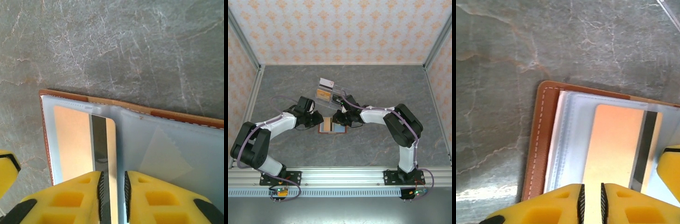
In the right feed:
L/R of the orange credit card located at (614, 145) w.r.t. gripper ... right
fingers to the orange credit card located at (614, 145) forward along the gripper's pointing direction ... 1.6 in
